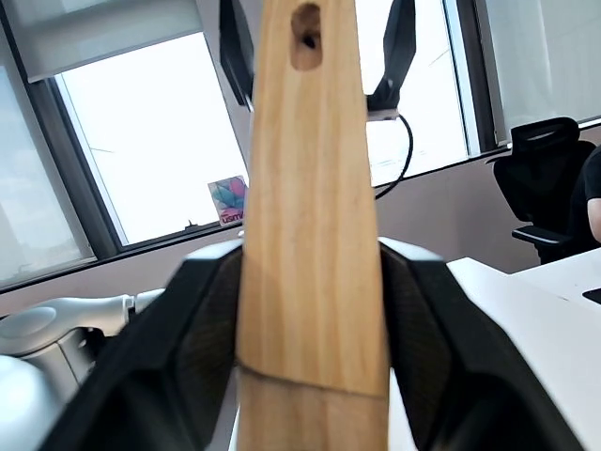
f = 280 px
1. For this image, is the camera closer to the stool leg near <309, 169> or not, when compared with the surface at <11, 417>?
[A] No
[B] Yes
[B] Yes
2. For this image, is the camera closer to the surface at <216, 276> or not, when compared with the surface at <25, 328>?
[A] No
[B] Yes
[B] Yes
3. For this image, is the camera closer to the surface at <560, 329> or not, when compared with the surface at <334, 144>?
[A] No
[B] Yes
[A] No
